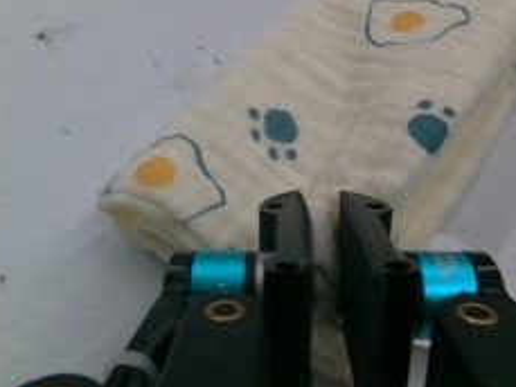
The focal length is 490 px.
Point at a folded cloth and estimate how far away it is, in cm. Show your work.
Pixel: (359, 88)
Opposite edges: (262, 39), (475, 165)
Apparent size = sqrt((475 - 262)^2 + (165 - 39)^2) = 247 px
Real size ≈ 7.7 cm
Depth = focal length * real size / apparent size = 490 * 7.7 / 247 = 15.3 cm
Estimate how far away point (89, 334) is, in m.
0.113
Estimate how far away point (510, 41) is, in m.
0.157
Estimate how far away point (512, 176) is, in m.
0.156
